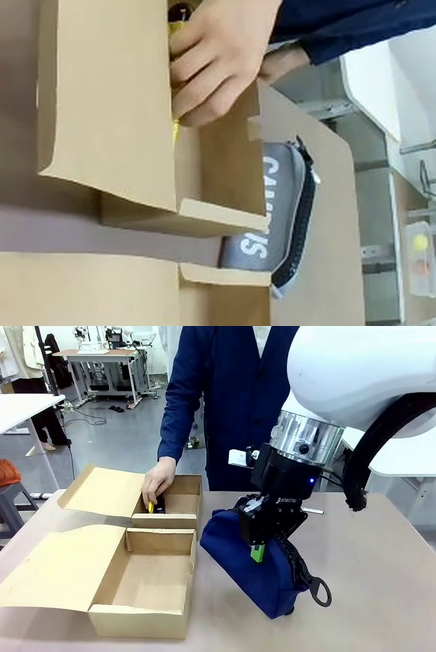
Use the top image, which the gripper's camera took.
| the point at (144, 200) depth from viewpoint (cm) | 43 |
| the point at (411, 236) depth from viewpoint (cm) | 217 |
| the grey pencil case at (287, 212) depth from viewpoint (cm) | 74 |
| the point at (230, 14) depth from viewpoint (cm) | 51 |
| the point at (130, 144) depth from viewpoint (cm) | 42 |
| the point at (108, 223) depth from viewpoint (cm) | 52 |
